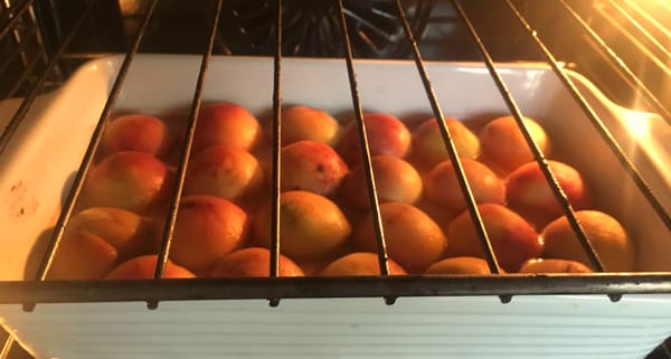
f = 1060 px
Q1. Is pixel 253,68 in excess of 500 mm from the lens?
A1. yes

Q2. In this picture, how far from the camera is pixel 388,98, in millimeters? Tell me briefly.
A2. The z-distance from the camera to pixel 388,98 is 707 mm.

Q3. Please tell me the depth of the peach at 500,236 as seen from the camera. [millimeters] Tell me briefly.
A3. From the viewpoint of this photo, the peach at 500,236 is 585 mm away.

